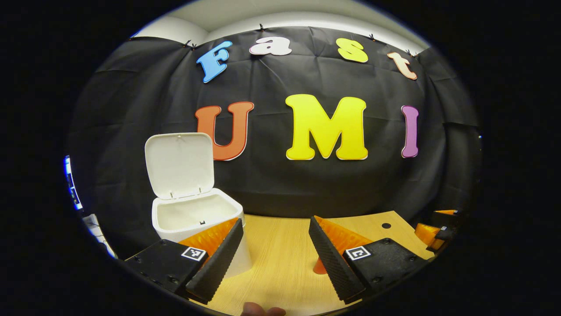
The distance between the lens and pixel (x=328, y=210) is 600 mm.
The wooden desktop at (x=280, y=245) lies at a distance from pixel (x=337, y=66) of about 916 mm.
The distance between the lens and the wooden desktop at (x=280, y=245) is 453 mm.
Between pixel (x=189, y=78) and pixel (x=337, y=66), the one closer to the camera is pixel (x=337, y=66).
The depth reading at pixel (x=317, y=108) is 514 mm.
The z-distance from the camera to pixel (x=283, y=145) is 558 mm.
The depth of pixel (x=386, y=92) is 444 mm.
